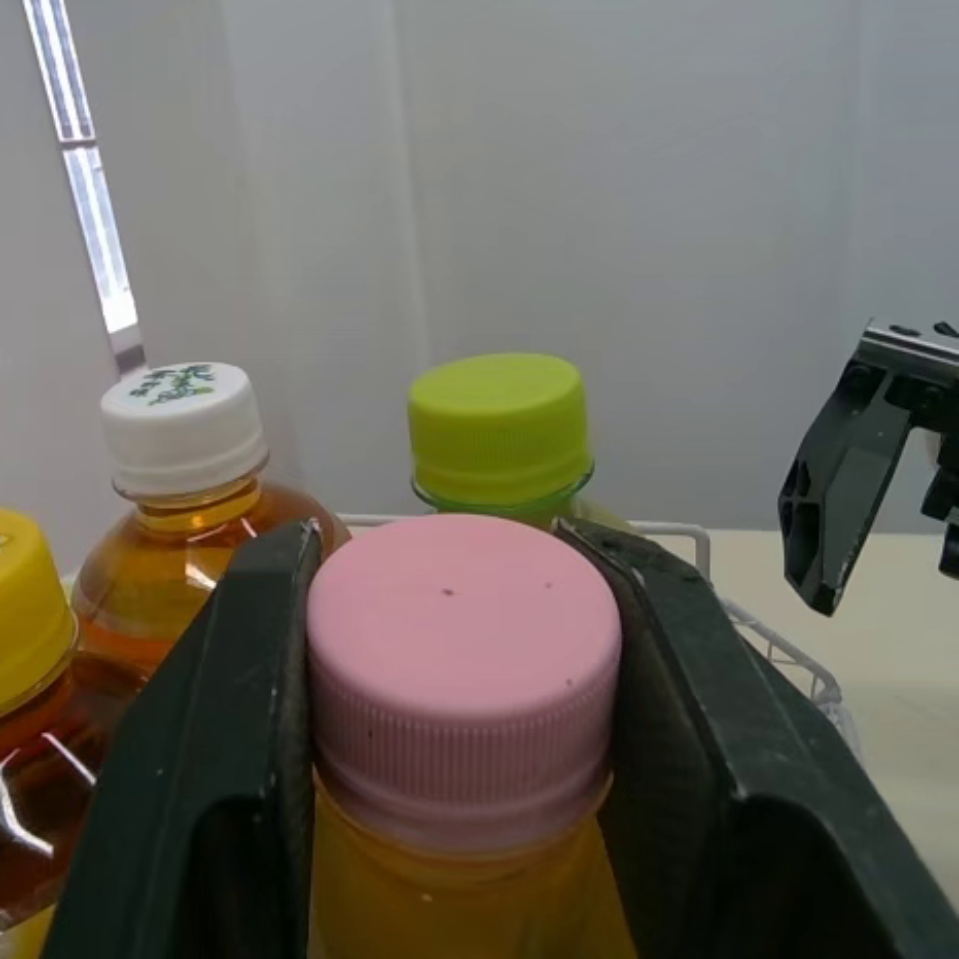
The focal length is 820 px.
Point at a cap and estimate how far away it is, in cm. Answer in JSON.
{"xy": [464, 634], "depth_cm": 7.5}
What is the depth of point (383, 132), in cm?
84.5
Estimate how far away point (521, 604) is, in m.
0.08
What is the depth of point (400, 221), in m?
0.87
